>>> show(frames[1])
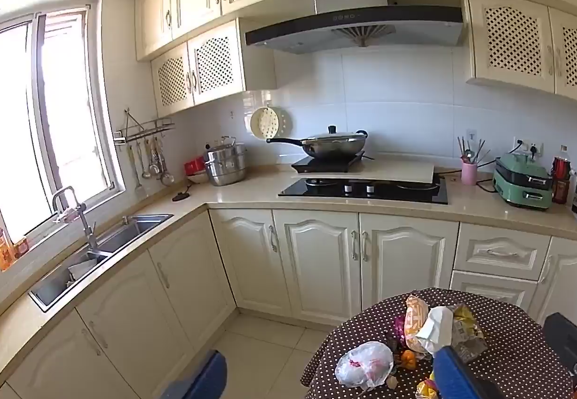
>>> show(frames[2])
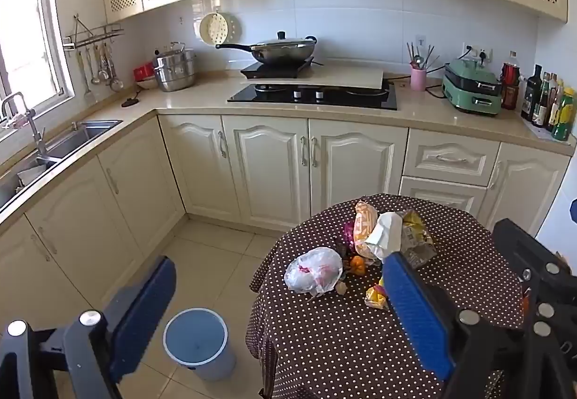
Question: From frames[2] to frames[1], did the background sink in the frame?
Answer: yes

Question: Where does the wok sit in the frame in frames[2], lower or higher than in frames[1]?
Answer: higher

